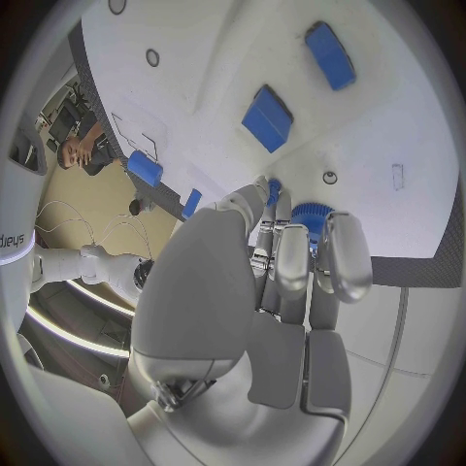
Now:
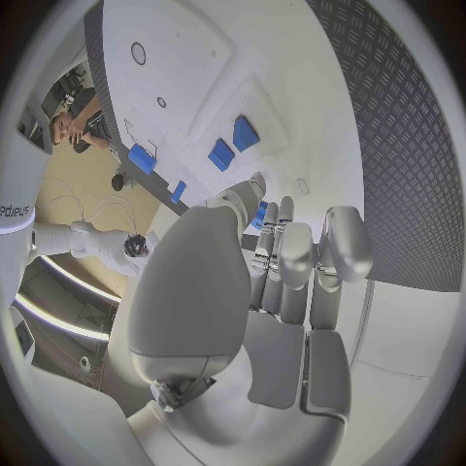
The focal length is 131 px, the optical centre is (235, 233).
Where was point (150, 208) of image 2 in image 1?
[167, 225]
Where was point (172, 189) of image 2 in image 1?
[184, 201]
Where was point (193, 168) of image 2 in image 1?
[210, 167]
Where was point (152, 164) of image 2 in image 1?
[158, 173]
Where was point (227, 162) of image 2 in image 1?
[283, 131]
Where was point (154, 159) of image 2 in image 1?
[159, 165]
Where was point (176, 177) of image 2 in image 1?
[188, 185]
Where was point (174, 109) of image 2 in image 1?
[172, 61]
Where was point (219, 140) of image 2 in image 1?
[262, 91]
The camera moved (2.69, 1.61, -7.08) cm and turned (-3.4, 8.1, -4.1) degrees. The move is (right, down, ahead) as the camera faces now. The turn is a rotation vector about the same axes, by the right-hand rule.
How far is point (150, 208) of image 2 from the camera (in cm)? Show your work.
Same point in image 1: (167, 225)
Lens distortion: too large to triangulate
Depth ~ 148.6 cm
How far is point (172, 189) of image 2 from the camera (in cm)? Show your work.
Same point in image 1: (184, 201)
Lens distortion: too large to triangulate
Depth ~ 31.3 cm
